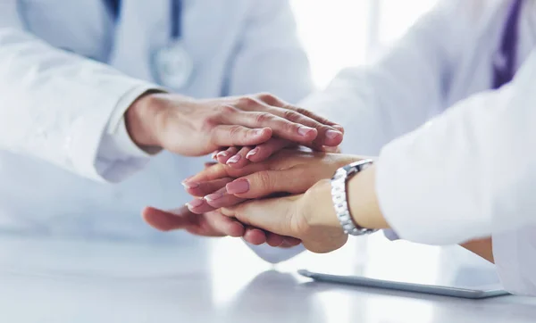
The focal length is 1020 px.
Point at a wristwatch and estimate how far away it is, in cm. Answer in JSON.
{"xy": [343, 199], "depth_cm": 87.9}
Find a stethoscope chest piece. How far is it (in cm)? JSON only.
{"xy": [172, 65], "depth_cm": 130.4}
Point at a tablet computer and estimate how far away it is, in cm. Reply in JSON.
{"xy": [409, 269], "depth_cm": 106.8}
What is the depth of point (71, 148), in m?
1.122
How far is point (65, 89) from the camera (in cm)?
114.4
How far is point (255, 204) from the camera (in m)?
1.042
